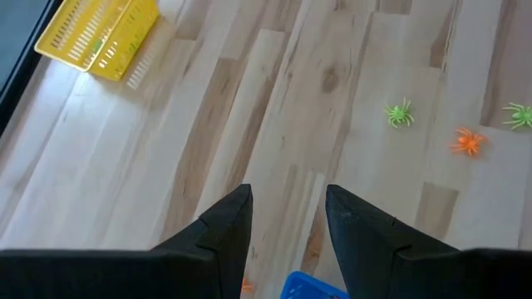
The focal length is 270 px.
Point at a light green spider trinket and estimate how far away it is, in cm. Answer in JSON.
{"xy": [400, 116], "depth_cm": 28.5}
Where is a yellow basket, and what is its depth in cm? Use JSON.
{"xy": [96, 30], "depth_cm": 41.2}
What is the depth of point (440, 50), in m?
0.293
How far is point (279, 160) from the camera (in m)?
0.305
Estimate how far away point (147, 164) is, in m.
0.344
